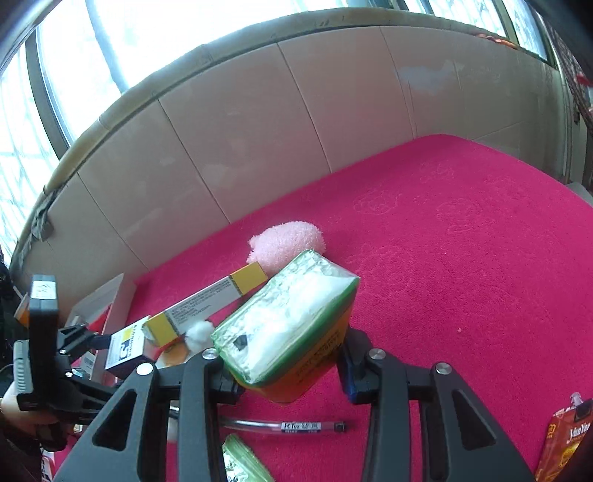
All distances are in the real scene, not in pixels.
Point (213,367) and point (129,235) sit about 395 mm from each other.
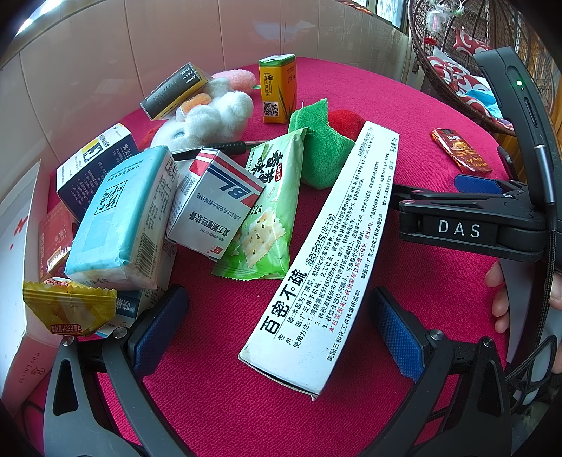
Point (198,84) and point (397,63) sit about 2053 mm from each other.
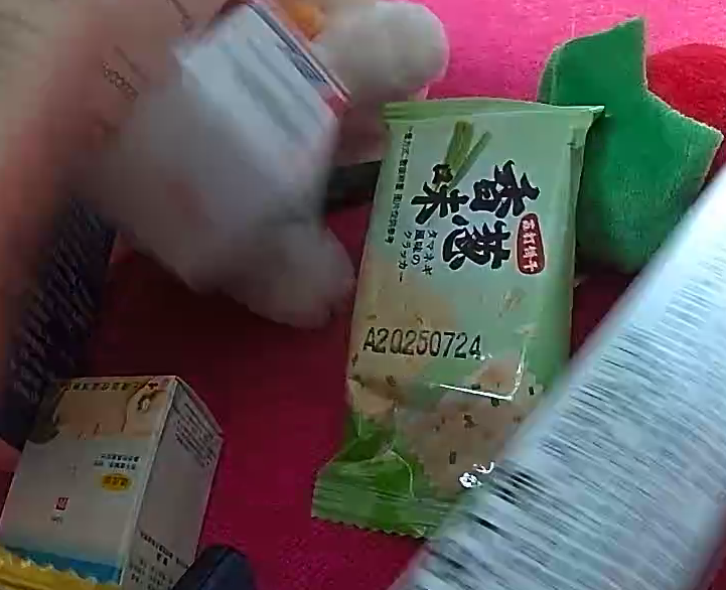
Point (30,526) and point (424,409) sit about 85 mm from each other.
